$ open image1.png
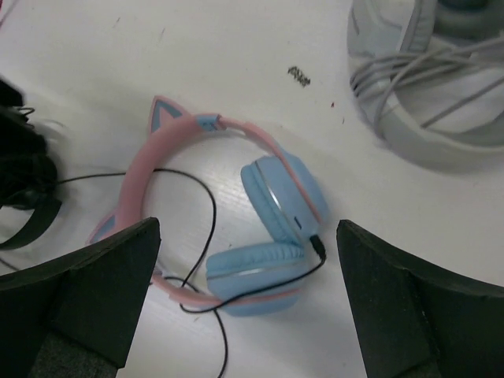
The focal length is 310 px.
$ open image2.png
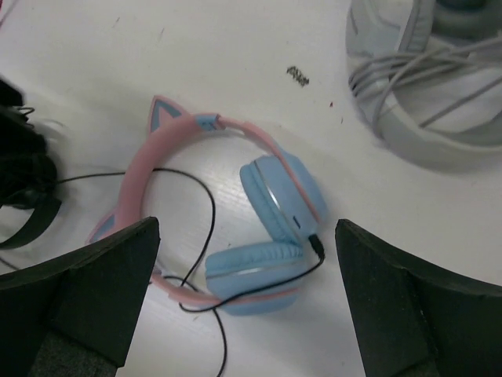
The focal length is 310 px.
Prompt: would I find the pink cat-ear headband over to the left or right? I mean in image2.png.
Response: left

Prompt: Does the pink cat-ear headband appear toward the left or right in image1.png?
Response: left

